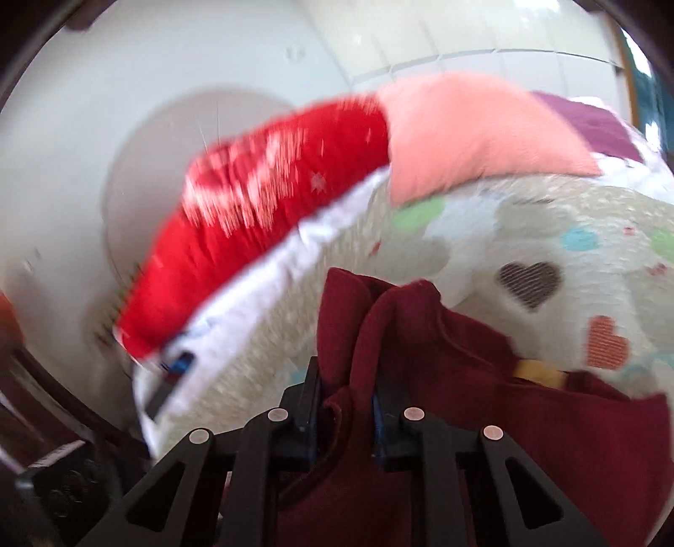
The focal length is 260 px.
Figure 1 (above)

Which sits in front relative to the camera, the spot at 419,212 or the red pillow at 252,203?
spot at 419,212
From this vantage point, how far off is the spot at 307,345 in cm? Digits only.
32.0
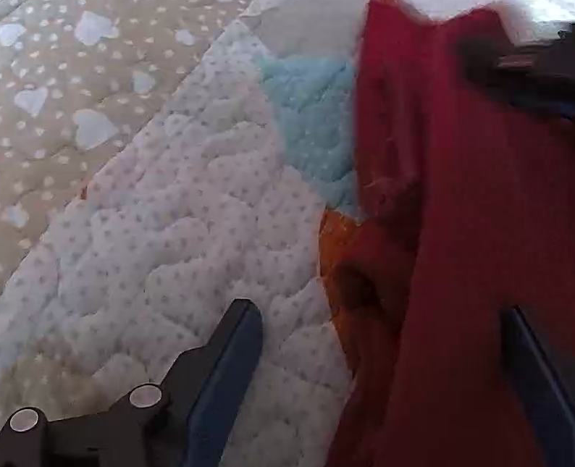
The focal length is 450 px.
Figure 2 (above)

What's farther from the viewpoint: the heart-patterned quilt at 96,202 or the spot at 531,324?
heart-patterned quilt at 96,202
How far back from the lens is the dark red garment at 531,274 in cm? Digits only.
12.4
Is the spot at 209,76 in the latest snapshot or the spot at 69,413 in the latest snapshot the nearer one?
spot at 69,413 in the latest snapshot
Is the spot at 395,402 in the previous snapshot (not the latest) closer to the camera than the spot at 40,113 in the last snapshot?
yes
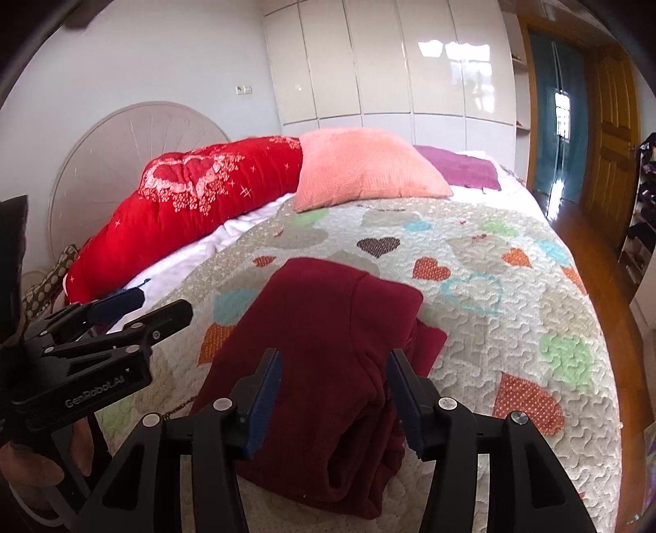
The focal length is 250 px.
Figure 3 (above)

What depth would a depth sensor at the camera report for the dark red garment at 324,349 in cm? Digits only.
21.1
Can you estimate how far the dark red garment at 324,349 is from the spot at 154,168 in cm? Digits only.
75.1
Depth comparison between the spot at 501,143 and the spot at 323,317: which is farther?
spot at 501,143
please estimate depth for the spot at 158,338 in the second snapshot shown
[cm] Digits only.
11.2
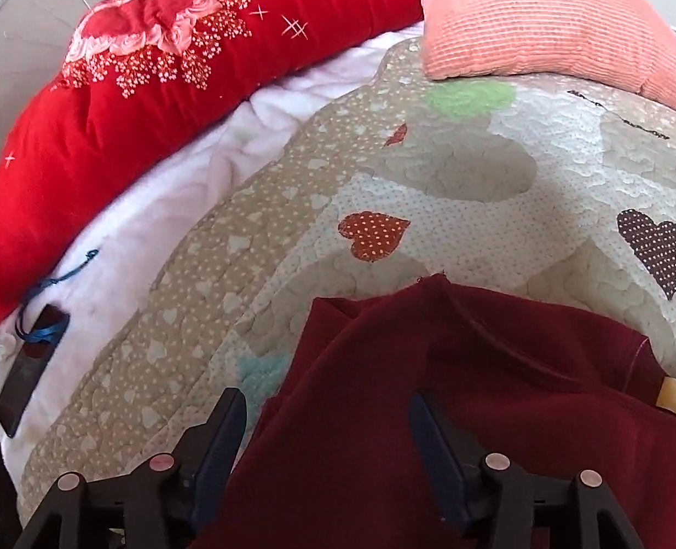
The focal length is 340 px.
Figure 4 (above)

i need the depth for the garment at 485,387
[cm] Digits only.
12.4
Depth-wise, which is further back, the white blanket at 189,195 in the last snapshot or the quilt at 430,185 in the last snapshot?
white blanket
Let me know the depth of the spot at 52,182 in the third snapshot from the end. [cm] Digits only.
12.0
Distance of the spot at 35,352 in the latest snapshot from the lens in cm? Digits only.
26.0
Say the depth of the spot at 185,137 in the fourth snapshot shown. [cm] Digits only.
34.3
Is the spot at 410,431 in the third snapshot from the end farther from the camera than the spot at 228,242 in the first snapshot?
no
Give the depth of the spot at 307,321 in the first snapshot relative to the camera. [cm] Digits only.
34.7
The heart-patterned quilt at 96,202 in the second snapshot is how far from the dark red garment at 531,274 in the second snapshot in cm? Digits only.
13.3
